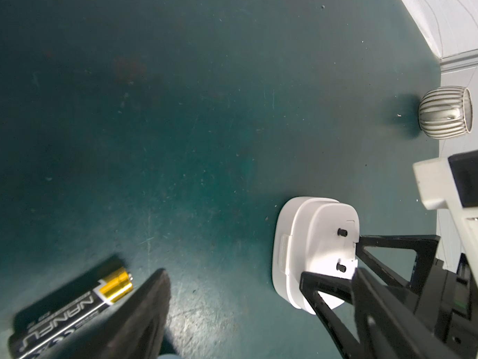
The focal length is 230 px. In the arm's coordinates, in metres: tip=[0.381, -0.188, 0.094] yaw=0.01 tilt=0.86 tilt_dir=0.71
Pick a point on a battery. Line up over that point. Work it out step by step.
Battery: at (66, 315)
Where the gripper would land: (180, 238)
Gap right in the image ≈ -0.058 m
Gap up in the image ≈ -0.021 m
Image right, in the arm's axes = (cos(yaw), sin(yaw)) = (cos(0.01), sin(0.01)) = (1.000, 0.010)
Image up, in the arm's axes = (-sin(yaw), cos(yaw)) = (-0.010, 1.000)
Move = gap right · image right + gap up · image up = -0.058 · (1.000, 0.010) + (-0.021) · (-0.010, 1.000) = (-0.058, -0.022) m
New position = tip + move = (0.381, -0.188) + (-0.058, -0.022) = (0.323, -0.210) m
Distance to move = √((-0.058)² + (-0.022)²) = 0.062 m
Lined up before the move (within 0.02 m)? 0.062 ≥ 0.02, so no
